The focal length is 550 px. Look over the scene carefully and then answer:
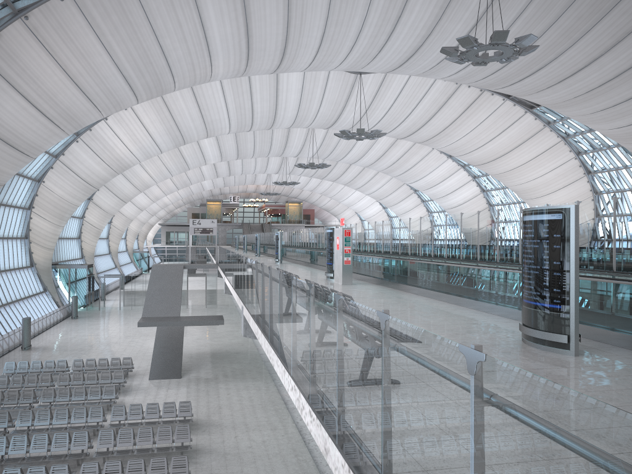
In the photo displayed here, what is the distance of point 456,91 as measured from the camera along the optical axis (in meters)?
44.5

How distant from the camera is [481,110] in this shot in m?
46.2

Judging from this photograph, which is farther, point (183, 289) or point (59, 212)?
point (183, 289)

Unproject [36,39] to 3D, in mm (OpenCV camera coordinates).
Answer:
(-11536, -8127, 22559)

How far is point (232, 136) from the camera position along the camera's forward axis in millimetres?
60702

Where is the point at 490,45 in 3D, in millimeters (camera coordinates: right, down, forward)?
(6991, -7657, 21869)

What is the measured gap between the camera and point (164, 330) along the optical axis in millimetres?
29197

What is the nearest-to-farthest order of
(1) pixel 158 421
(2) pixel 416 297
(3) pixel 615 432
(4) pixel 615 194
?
(3) pixel 615 432 → (2) pixel 416 297 → (1) pixel 158 421 → (4) pixel 615 194

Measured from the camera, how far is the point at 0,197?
35330 mm

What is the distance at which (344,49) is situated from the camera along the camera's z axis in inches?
1181

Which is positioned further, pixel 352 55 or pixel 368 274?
pixel 352 55

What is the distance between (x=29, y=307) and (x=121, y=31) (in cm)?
2386

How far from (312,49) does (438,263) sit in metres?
19.6

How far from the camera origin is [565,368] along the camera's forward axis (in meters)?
6.13

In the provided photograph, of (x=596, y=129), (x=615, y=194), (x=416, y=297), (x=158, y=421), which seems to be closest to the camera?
(x=416, y=297)

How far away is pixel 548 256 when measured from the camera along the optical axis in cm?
706

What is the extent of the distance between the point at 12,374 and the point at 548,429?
2801 centimetres

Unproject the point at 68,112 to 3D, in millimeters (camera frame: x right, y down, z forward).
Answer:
(-12076, -6106, 26740)

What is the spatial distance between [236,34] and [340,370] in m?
25.6

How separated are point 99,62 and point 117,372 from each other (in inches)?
544

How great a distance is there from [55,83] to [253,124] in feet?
78.4

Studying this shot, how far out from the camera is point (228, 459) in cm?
1594

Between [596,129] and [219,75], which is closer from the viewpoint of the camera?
[219,75]
